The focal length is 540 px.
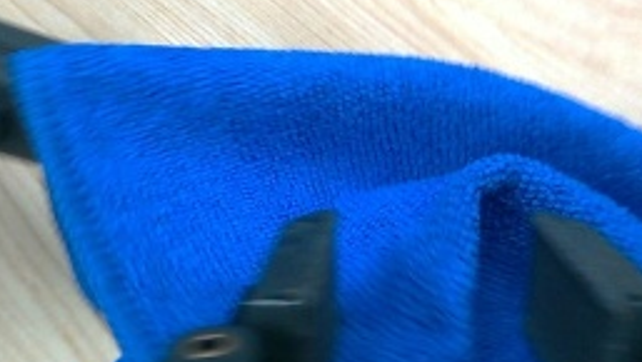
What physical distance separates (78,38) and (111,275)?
0.593 feet

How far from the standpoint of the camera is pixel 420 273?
0.301 ft

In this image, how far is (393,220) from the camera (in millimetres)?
103

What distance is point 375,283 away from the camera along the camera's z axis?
97 millimetres

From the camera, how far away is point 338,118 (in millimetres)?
110

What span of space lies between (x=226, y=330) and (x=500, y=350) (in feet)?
0.165

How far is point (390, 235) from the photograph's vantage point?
0.101 meters

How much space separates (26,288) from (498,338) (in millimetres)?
145

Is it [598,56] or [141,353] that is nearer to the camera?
[141,353]

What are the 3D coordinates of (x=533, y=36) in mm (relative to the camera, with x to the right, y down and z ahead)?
(79, -54, 197)

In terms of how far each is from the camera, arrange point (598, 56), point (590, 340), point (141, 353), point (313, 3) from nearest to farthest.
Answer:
1. point (590, 340)
2. point (141, 353)
3. point (598, 56)
4. point (313, 3)

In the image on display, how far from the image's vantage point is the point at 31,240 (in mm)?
184

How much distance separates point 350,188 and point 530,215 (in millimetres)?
37

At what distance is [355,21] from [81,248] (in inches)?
6.08

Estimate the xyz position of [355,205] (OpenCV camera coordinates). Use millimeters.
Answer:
(7, 5, 110)

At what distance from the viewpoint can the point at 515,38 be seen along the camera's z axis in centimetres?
19.7

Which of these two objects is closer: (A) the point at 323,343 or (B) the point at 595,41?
(A) the point at 323,343

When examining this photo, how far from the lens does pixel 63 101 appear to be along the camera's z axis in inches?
4.12

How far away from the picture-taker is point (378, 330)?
0.092 meters

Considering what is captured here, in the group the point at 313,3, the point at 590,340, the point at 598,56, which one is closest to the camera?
the point at 590,340

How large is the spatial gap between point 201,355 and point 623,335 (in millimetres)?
52

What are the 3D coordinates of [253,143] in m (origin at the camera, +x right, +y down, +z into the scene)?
(-0.013, -0.007, 0.112)
